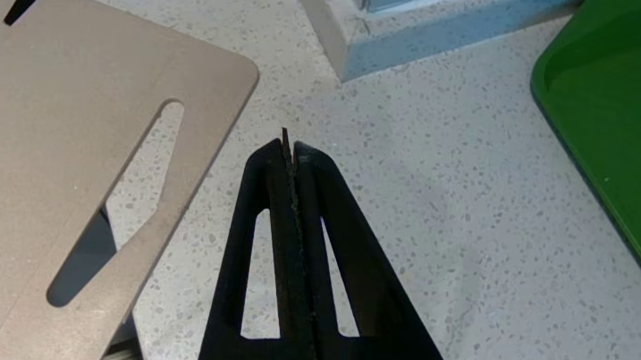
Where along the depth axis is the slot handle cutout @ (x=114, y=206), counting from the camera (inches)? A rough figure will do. 13 inches
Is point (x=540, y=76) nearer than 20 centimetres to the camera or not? No
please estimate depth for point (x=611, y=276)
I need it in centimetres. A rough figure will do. 34 centimetres
